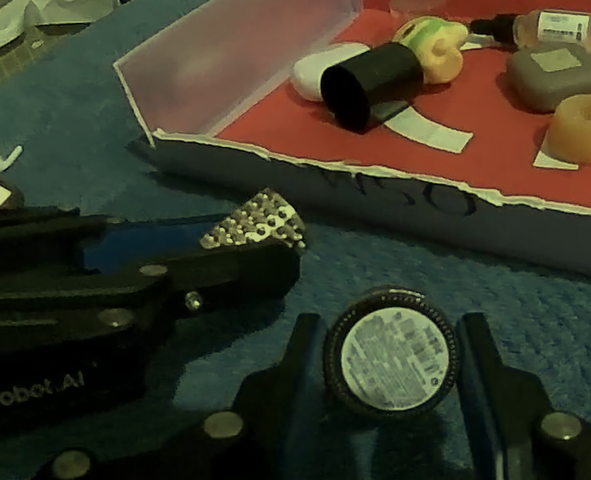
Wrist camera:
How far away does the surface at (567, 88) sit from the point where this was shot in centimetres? Depth: 22.1cm.
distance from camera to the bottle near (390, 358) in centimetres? 10.6cm, roughly.
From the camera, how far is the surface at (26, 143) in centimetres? Its depth is about 38.5cm.
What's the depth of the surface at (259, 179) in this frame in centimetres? Estimated at 22.1cm.
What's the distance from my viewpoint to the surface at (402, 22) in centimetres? It's about 29.5cm away.
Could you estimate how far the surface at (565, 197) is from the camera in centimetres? Roughly 18.9cm.
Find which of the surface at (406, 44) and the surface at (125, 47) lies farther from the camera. The farther one is the surface at (125, 47).
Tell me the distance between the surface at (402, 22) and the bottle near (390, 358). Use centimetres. 25.1cm
